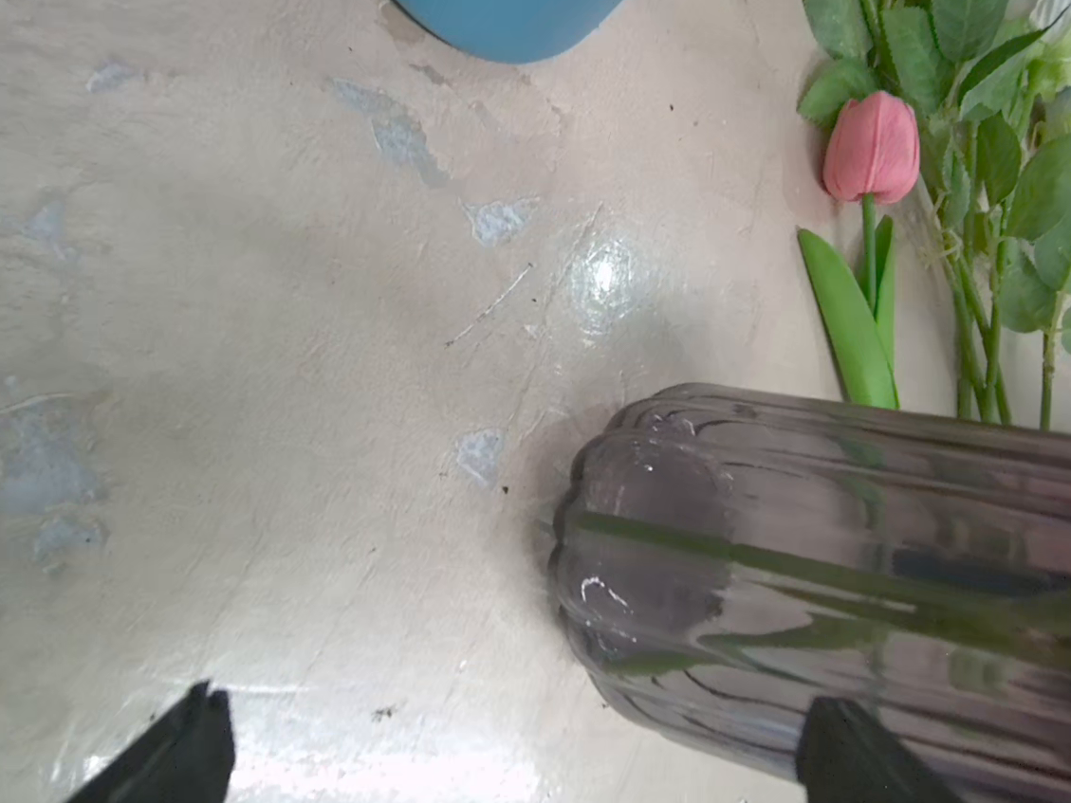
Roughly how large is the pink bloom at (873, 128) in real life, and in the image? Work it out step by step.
Actual size ~ 4.0 cm
Edges: (870, 193), (875, 93)
Size in pixels = sqrt((875 - 870)**2 + (193 - 93)**2) = 100 px
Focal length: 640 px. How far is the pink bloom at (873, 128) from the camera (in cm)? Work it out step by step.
Depth = focal length * actual size / size in pixels = 640 * 4.0 / 100 = 25.6 cm
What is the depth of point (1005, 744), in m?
0.11
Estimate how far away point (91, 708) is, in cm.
14.1
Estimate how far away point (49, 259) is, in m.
0.14
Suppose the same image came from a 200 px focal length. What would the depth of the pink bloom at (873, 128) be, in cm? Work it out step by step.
Depth = focal length * actual size / size in pixels = 200 * 4.0 / 100 = 8.0 cm
